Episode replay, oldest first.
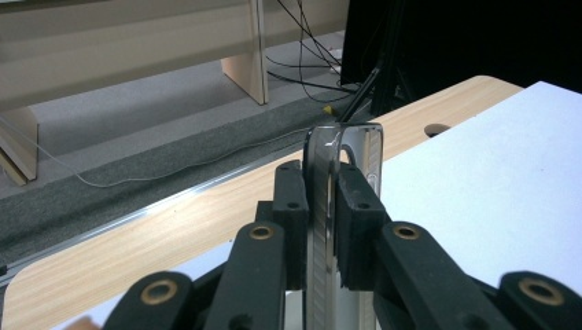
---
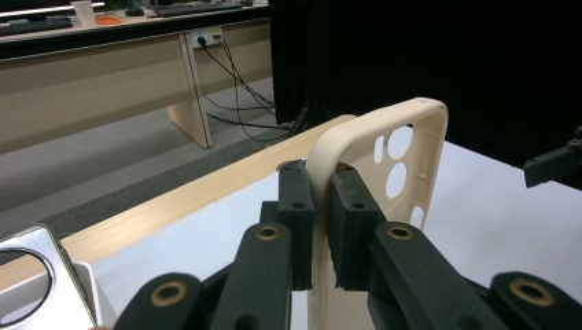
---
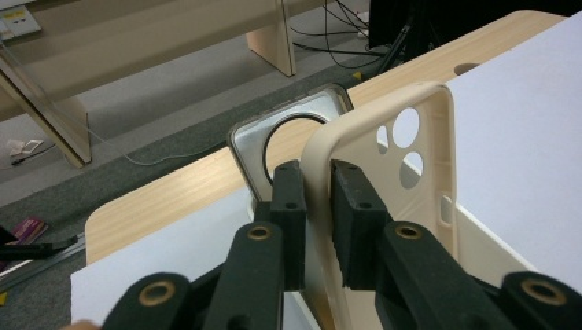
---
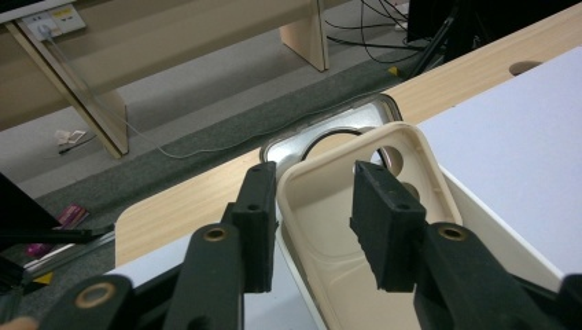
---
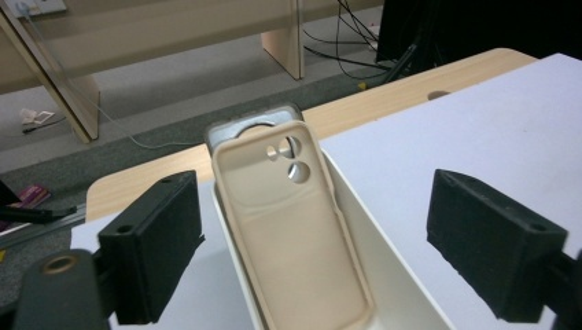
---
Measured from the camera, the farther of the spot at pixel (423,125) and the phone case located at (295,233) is the spot at pixel (423,125).
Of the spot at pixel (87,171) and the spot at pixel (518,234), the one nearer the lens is the spot at pixel (518,234).
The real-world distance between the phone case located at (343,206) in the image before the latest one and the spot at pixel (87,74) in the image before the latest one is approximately 150.7 cm.
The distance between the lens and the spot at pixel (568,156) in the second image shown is 24.3 cm.
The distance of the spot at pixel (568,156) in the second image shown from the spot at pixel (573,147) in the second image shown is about 0.9 cm.
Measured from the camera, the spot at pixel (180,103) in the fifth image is 175.8 cm away.
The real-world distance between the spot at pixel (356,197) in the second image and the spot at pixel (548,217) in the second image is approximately 44.5 cm.
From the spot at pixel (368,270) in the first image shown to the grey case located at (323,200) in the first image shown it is 2.7 cm.
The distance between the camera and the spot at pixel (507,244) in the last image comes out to 6.7 cm.
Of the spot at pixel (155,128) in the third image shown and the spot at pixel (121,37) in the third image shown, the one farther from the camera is the spot at pixel (155,128) in the third image shown.
